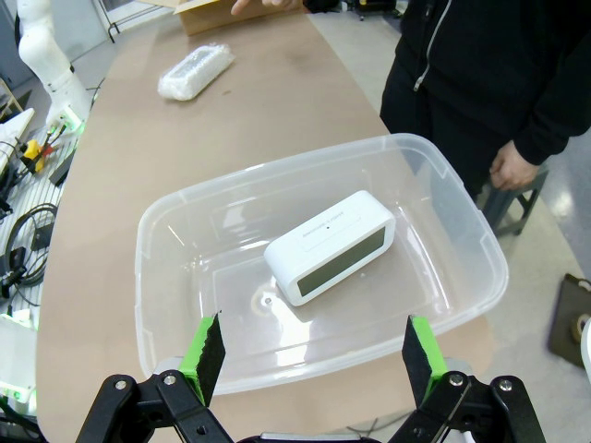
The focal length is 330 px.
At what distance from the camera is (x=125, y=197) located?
496mm

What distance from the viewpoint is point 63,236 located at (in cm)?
47.2

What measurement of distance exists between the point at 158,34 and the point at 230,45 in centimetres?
37.1

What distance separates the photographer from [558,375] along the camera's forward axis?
95.2 cm

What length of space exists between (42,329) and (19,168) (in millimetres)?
769

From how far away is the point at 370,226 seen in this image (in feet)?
1.070

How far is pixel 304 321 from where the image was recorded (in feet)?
1.164

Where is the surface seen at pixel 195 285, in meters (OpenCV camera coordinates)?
(-0.122, 0.068, 0.392)

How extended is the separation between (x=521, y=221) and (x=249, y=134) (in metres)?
1.291

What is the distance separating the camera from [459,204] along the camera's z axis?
0.303 m

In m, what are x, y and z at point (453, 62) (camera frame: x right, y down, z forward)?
(0.271, -0.287, 0.480)

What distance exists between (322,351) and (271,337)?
5.8cm

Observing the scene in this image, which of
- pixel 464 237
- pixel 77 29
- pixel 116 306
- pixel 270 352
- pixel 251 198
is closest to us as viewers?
pixel 464 237

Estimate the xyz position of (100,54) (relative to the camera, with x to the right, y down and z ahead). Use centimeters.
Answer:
(-214.7, -192.2, 288.2)

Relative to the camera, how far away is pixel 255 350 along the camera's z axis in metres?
0.343

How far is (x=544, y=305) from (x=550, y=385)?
0.344 meters

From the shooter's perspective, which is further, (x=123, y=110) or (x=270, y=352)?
(x=123, y=110)

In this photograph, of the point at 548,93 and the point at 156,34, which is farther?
the point at 156,34

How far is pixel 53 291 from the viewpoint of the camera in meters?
0.416

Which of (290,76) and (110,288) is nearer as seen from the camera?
(110,288)

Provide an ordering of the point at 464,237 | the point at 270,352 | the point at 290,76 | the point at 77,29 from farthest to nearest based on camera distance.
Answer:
1. the point at 77,29
2. the point at 290,76
3. the point at 270,352
4. the point at 464,237

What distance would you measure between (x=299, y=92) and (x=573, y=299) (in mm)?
1416

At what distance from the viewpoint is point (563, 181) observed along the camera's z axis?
1.438 metres
